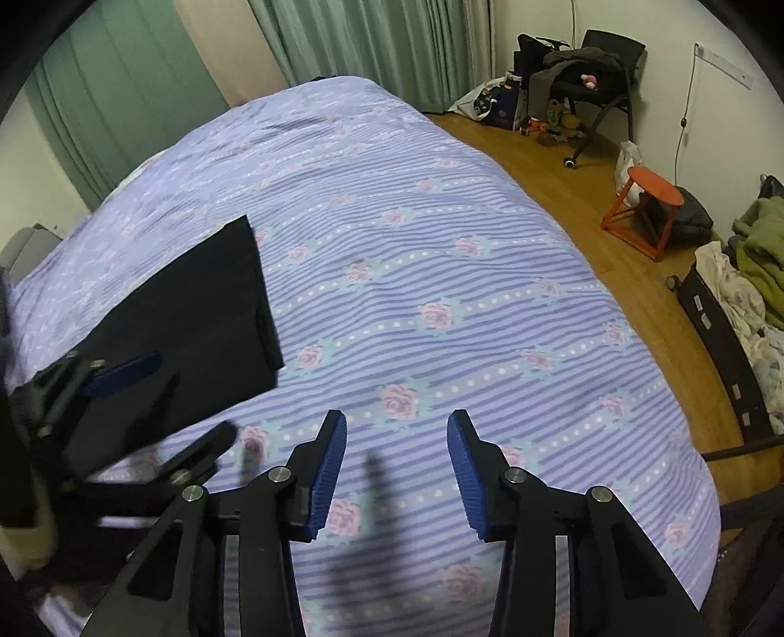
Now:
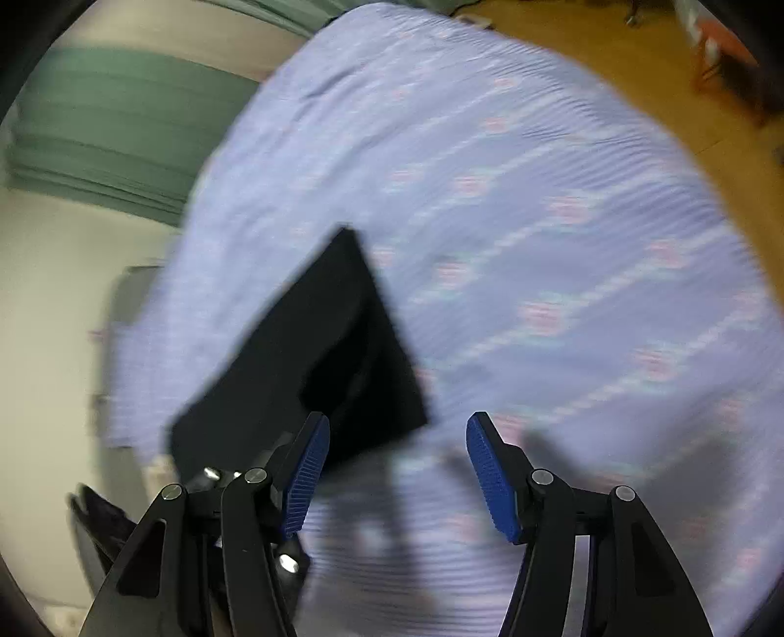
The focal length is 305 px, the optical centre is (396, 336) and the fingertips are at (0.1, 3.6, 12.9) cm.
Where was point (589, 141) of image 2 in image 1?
[497, 211]
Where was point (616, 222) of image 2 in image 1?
[509, 262]
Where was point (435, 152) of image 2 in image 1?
[369, 191]
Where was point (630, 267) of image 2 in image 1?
[517, 290]
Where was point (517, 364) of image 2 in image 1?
[407, 346]
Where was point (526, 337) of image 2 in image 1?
[418, 326]
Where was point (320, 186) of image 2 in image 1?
[256, 193]
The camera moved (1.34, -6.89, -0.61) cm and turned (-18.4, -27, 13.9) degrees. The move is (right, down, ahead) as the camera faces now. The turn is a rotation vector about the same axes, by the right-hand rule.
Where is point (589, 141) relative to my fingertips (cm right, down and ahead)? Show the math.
In image 1: (497, 211)
Lens distortion: too large to triangulate
Estimated depth ~ 13.1 cm
Right of the camera ~ 12.0 cm
Down from the camera ~ -12.1 cm
Offset = (right, down, depth) - fingertips = (12.0, -12.1, 13.1) - (0.1, 3.6, 12.9) = (11.9, -15.7, 0.2) cm
Is that point where the fingertips would close? no
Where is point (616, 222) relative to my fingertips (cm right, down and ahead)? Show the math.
In image 1: (509, 262)
Lens distortion: too large to triangulate
Estimated depth ~ 12.0 cm
Right of the camera ~ 11.5 cm
Down from the camera ~ -5.9 cm
Offset = (right, down, depth) - fingertips = (11.5, -5.9, 12.0) - (0.1, 3.6, 12.9) = (11.4, -9.5, -0.9) cm
Is that point where the fingertips would close? no
